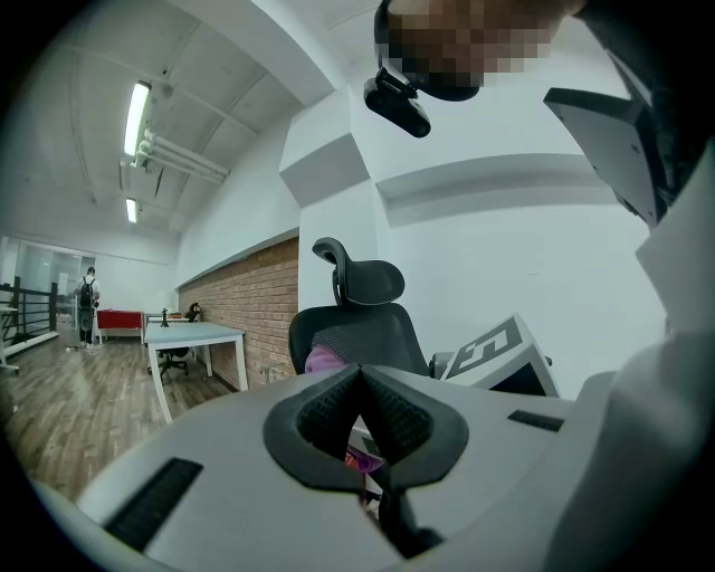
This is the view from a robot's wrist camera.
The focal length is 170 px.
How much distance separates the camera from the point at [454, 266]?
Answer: about 24.2in
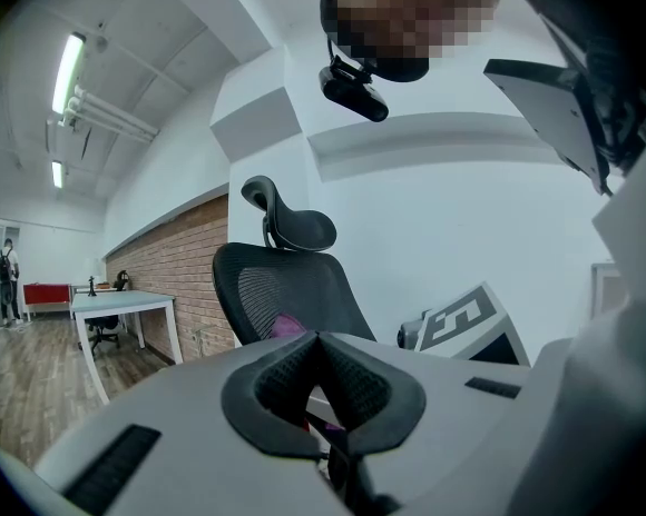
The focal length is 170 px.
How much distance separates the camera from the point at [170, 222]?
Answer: about 46.6in
